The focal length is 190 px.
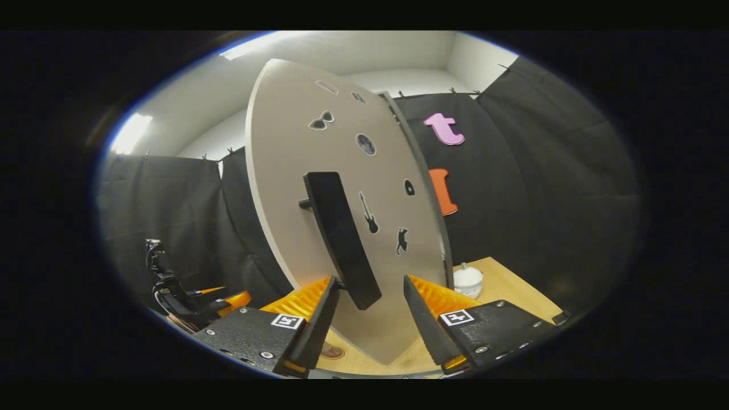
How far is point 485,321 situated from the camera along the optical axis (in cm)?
4.4

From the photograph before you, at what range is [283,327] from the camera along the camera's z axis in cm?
4.9

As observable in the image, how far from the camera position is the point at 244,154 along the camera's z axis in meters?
0.608

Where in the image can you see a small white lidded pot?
[468, 279]
